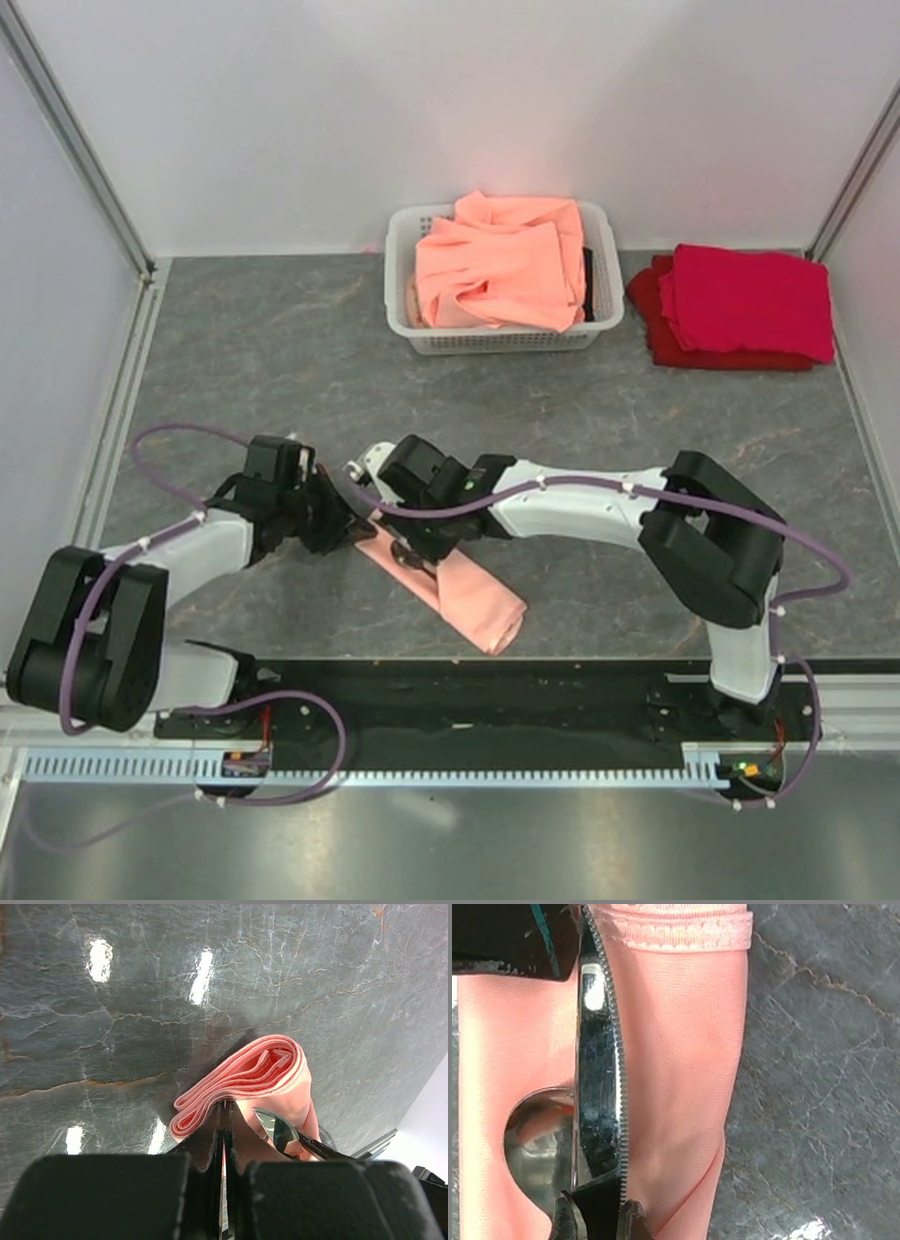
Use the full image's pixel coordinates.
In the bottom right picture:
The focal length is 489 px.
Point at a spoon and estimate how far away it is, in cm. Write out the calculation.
Position in the image: (533, 1140)
Endpoints: (536, 1205), (540, 1090)
Apparent size = √((540 − 536)² + (1205 − 1090)²) = 115 px
True size ≈ 3.4 cm
Distance from the camera = focal length × true size / apparent size = 489 × 3.4 / 115 = 14.5 cm
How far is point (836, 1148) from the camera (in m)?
0.157
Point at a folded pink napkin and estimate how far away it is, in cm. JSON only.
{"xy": [682, 1056], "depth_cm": 13.9}
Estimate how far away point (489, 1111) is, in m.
0.150
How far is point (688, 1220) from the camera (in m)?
0.155
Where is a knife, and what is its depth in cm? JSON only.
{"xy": [595, 1056], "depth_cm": 12.0}
